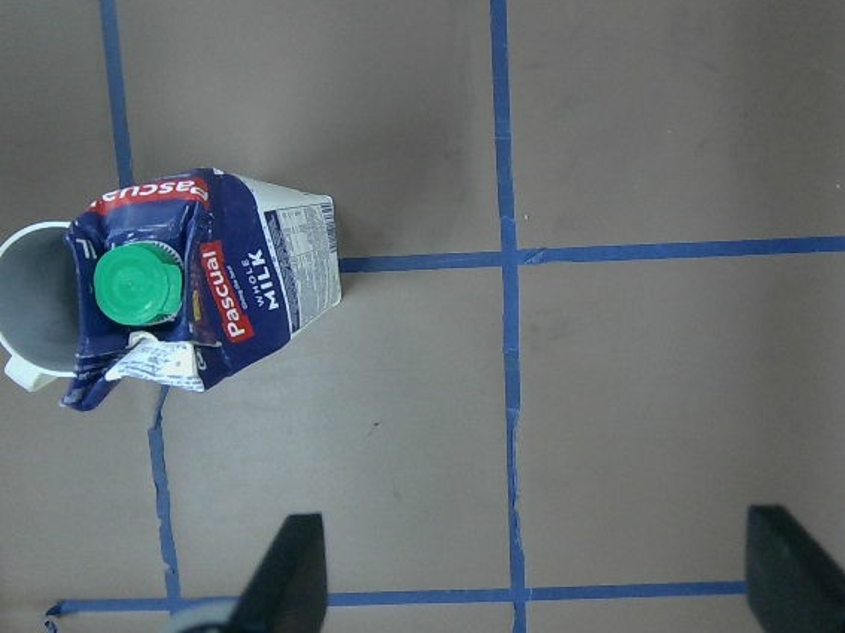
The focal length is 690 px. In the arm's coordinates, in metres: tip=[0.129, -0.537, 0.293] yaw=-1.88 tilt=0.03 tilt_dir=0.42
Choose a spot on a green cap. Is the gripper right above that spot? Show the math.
Green cap: pixel (137, 279)
Where the gripper would land: (507, 321)
Gap right in the image ≈ -0.141 m
Gap up in the image ≈ 0.050 m
Image right, in the arm's axes = (cos(yaw), sin(yaw)) = (cos(-1.88), sin(-1.88)) = (-0.304, -0.953)
Image up, in the arm's axes = (-sin(yaw), cos(yaw)) = (0.953, -0.304)
Move = gap right × image right + gap up × image up = -0.141 × (-0.304, -0.953) + 0.050 × (0.953, -0.304) = (0.091, 0.119) m
Goal = tip + move = (0.129, -0.537) + (0.091, 0.119) = (0.220, -0.418) m
Length of the move = √(0.091² + 0.119²) = 0.150 m
Lined up (within 0.02 m)? 0.150 ≥ 0.02, so no
